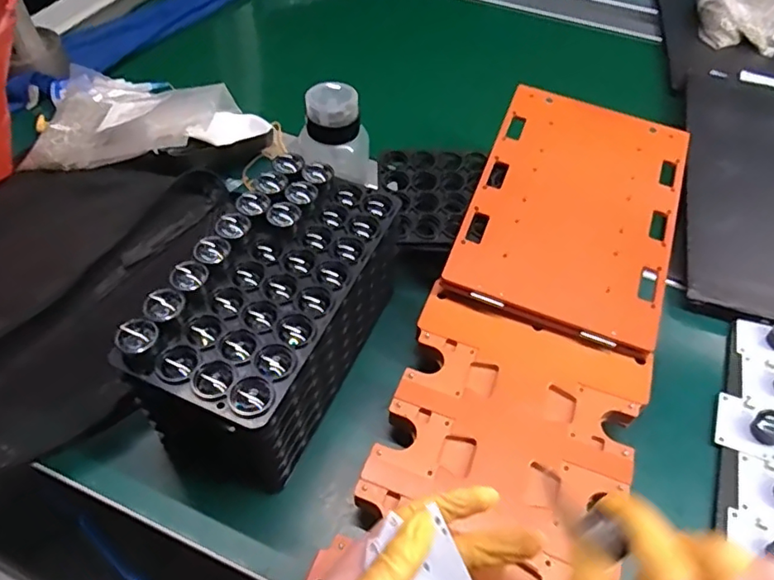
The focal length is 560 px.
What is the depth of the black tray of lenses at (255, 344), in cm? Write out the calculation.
Endpoints: (331, 168), (176, 440)
Physical size ≈ 21.6 cm
Size in pixels = √((331 - 176)² + (440 - 168)²) = 313 px
Depth = focal length × physical size / size in pixels = 560 × 21.6 / 313 = 38.6 cm
